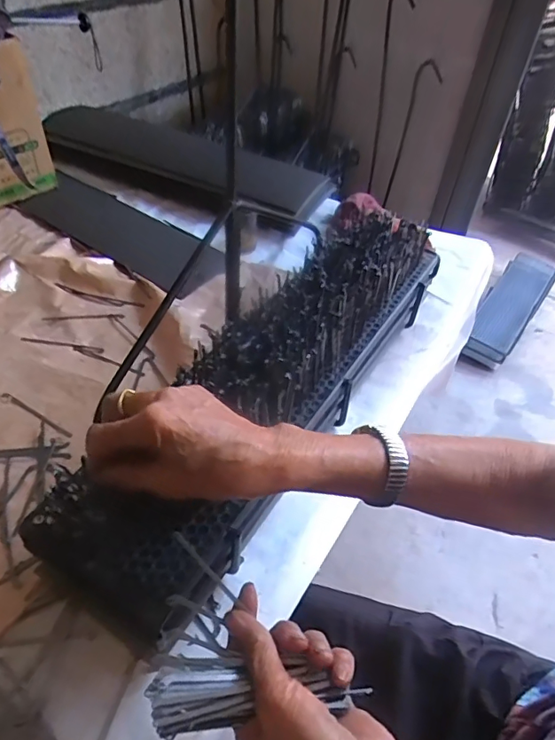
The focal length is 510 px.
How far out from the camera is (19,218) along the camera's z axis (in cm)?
91.5

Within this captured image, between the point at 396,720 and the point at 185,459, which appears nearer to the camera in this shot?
the point at 185,459

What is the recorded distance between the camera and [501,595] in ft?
3.563

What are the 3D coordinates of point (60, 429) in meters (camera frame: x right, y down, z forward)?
(-0.250, 0.068, 0.584)

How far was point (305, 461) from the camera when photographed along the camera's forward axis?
336 mm

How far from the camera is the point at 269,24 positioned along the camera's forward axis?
1265 mm

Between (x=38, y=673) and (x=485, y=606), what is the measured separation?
97.3cm

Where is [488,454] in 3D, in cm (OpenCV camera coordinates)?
(16.0, 6.4, 38.5)

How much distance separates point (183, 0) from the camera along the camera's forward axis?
4.697 feet

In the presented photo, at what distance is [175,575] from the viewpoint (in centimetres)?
38.6

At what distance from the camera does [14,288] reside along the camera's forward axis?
738 millimetres

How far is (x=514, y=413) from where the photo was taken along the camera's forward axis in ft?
4.962

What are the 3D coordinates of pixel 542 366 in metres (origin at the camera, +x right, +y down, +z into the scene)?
(0.907, -0.011, 1.739)

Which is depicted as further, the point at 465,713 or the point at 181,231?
the point at 181,231

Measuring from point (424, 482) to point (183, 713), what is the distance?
0.708ft

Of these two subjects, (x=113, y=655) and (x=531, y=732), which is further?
(x=113, y=655)

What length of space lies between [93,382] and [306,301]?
28.8 centimetres

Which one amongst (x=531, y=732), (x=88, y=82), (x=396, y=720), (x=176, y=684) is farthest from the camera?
(x=88, y=82)

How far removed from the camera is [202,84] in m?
1.572

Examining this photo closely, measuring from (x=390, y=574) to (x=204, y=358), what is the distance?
835 millimetres

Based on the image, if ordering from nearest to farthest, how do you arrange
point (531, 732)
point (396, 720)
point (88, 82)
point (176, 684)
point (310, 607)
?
point (176, 684)
point (531, 732)
point (396, 720)
point (310, 607)
point (88, 82)

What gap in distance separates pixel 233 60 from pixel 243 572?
1.408 m

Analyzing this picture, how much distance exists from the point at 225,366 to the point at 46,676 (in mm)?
293
